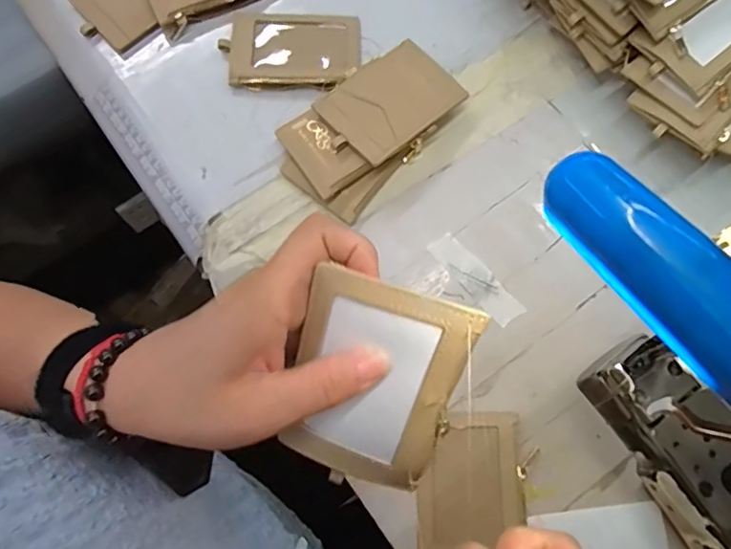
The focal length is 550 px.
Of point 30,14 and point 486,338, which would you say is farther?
point 30,14

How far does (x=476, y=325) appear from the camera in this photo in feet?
0.742

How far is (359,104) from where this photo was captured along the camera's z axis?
43.8 cm

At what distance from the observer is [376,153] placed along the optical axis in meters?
0.423

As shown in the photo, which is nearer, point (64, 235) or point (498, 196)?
point (498, 196)

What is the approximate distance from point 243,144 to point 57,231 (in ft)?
1.471

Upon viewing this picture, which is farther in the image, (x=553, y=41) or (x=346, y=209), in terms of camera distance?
(x=553, y=41)

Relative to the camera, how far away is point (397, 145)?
0.429 meters

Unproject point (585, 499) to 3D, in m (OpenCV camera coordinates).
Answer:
(0.158, 0.162, 0.395)

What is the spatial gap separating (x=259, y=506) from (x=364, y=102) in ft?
1.052

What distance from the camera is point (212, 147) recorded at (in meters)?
0.456

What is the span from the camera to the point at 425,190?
454mm

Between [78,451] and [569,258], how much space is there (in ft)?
1.178

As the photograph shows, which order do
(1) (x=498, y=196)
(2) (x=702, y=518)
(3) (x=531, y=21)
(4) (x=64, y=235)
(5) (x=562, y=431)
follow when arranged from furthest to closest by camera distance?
(4) (x=64, y=235)
(3) (x=531, y=21)
(1) (x=498, y=196)
(5) (x=562, y=431)
(2) (x=702, y=518)

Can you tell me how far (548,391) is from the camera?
0.415 m

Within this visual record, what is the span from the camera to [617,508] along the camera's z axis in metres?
0.394

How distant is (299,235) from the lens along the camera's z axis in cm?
23.3

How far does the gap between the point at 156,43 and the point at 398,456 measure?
41.2 cm

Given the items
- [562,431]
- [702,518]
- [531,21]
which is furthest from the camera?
[531,21]

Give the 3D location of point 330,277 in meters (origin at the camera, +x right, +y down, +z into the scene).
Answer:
(-0.015, 0.001, 0.229)

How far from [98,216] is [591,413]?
0.696 m

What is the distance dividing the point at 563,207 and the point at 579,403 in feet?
1.012

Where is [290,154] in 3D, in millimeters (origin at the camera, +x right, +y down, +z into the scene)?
(-62, -98, 448)
